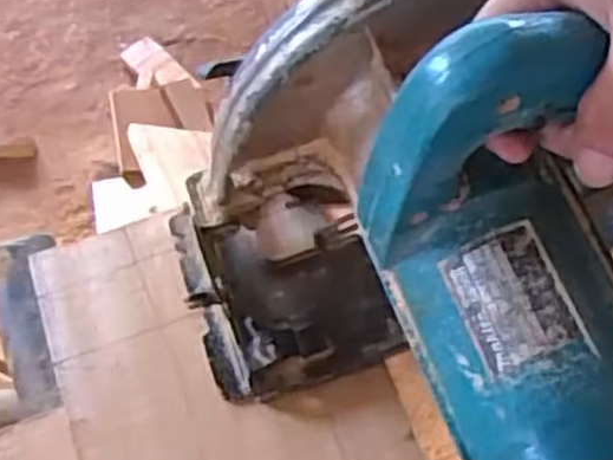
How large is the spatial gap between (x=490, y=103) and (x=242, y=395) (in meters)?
0.21

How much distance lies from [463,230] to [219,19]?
1.32 m

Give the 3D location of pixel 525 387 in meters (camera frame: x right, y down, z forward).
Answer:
(0.081, 0.058, 0.338)

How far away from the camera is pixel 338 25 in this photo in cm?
36.6

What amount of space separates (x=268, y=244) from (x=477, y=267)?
0.521 ft

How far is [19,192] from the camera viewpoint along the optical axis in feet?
4.87

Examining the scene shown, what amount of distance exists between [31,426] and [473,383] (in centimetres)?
23.9

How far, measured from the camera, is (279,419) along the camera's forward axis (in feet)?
1.48

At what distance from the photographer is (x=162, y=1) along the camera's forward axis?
1619 mm

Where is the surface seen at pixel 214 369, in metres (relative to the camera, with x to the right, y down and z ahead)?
(-0.044, 0.068, 0.466)

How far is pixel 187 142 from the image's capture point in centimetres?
138.8

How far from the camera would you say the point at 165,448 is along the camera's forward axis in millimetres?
447

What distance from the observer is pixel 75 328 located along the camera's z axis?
484 millimetres

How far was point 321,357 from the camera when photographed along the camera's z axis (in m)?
0.46

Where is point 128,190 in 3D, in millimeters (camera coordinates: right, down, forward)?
(-262, -60, 1405)

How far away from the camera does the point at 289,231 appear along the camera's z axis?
49.6 cm
